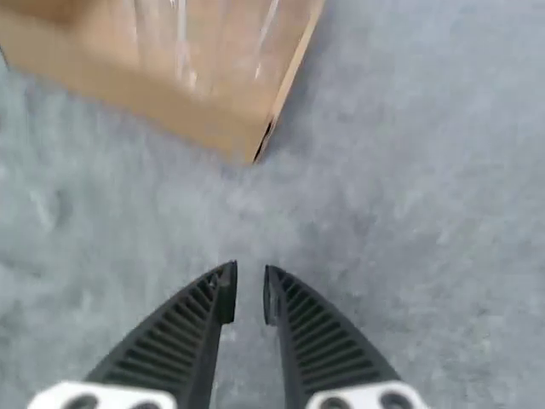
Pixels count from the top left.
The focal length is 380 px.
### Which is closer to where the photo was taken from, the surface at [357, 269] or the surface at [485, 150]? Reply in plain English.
For the surface at [357, 269] versus the surface at [485, 150], closer to the camera is the surface at [357, 269].

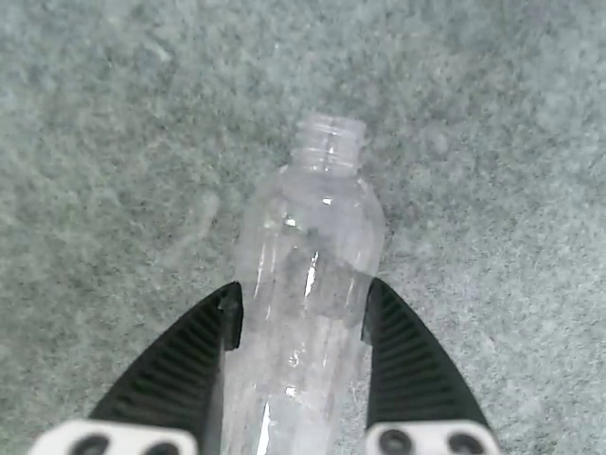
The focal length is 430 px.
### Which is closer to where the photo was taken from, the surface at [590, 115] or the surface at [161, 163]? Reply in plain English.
For the surface at [590, 115] versus the surface at [161, 163], closer to the camera is the surface at [161, 163].

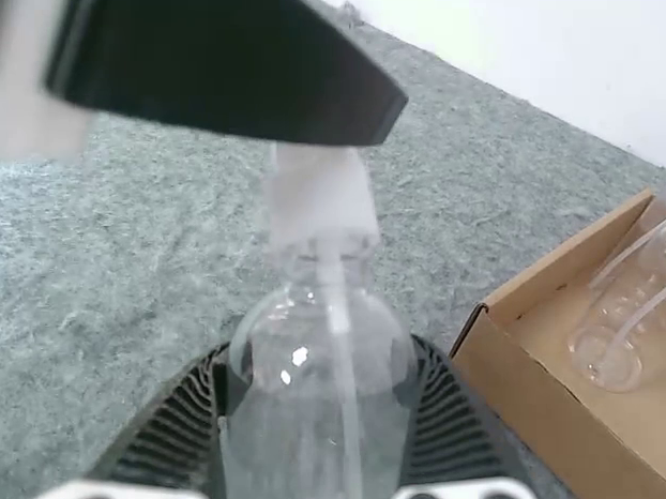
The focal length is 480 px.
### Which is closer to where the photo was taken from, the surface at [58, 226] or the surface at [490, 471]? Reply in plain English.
For the surface at [58, 226] versus the surface at [490, 471], closer to the camera is the surface at [490, 471].

